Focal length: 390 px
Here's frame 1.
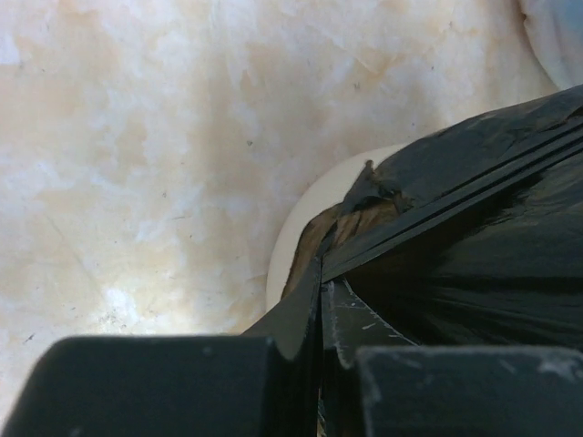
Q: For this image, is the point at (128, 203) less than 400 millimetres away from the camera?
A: yes
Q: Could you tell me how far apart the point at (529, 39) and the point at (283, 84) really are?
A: 286 millimetres
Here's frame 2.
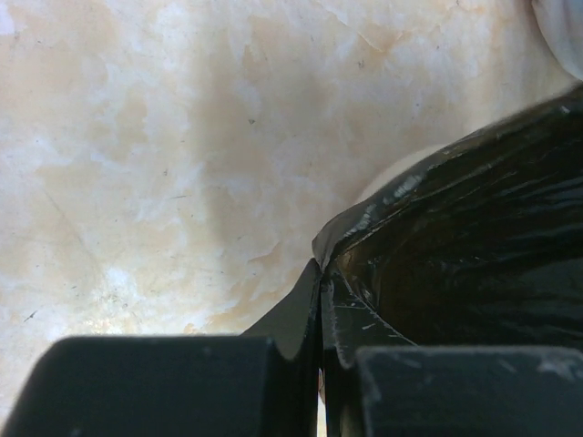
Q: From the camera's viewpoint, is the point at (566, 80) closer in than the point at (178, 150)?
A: no
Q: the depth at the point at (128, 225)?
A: 232 millimetres
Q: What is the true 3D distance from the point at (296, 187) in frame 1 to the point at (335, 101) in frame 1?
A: 72 millimetres
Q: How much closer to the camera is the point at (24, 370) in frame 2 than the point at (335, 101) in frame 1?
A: 76 millimetres
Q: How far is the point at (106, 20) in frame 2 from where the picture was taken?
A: 212 millimetres
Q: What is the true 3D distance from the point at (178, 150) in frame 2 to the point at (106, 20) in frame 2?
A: 75 millimetres
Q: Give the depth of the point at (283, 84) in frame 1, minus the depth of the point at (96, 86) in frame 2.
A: 57 millimetres
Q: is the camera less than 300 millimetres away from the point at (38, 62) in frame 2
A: yes
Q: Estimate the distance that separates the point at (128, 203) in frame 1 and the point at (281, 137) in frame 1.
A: 107 millimetres
